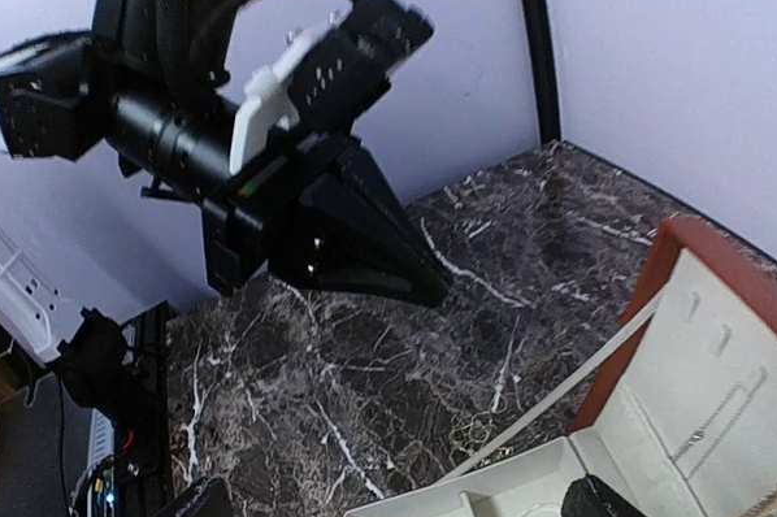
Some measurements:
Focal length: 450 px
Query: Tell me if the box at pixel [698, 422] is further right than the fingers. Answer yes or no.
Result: Yes
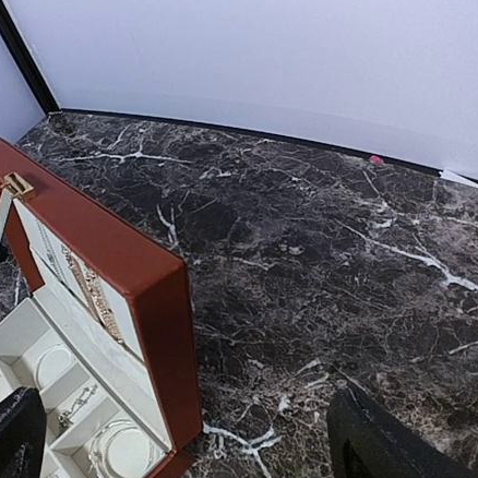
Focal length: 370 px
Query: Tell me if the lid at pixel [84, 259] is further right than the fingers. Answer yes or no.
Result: No
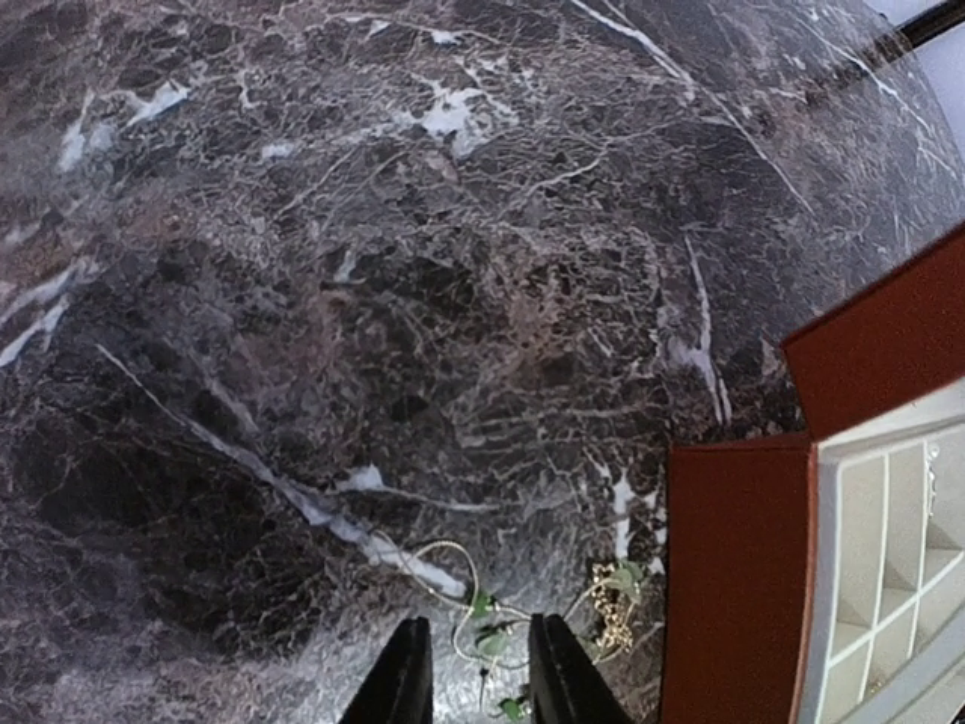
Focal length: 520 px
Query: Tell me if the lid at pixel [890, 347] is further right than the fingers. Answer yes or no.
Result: Yes
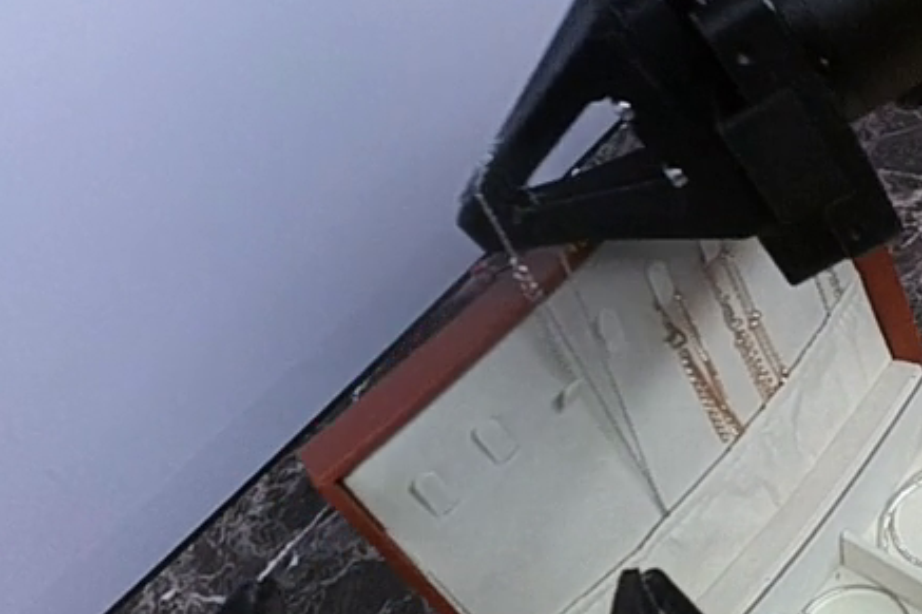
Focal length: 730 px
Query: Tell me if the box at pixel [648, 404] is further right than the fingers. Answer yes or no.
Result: Yes
